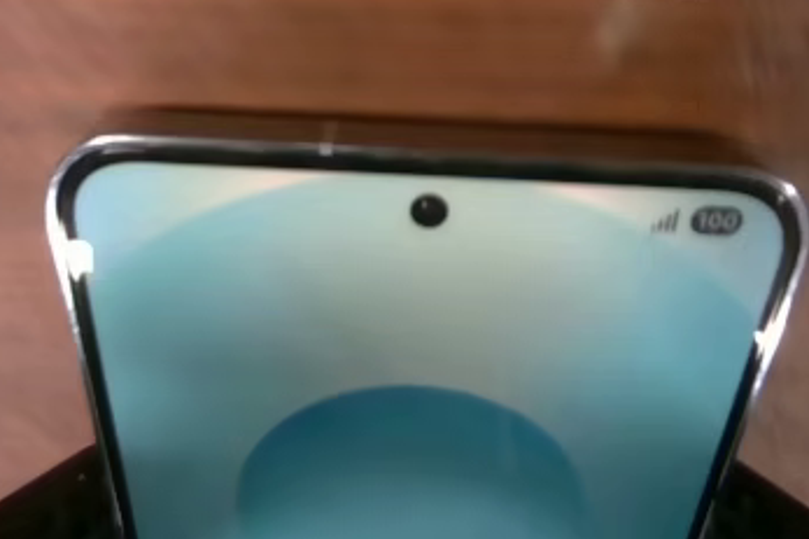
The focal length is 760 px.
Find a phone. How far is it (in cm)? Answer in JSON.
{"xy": [430, 325], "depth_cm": 7.3}
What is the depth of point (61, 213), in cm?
7.0
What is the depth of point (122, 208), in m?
0.069
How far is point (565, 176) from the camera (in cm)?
6.8
